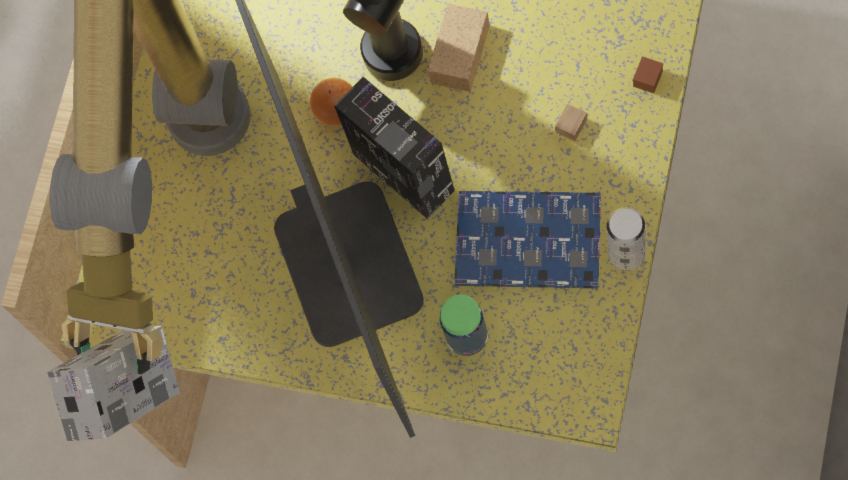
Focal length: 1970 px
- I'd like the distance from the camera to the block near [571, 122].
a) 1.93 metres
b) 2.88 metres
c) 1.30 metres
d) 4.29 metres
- b
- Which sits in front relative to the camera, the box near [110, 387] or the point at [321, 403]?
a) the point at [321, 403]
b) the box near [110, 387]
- b
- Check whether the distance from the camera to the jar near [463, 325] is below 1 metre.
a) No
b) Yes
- a
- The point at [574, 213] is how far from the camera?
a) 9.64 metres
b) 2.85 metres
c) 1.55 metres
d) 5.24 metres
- b
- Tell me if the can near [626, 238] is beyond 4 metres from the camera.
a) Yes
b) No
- b
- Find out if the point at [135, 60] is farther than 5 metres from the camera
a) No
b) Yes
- a
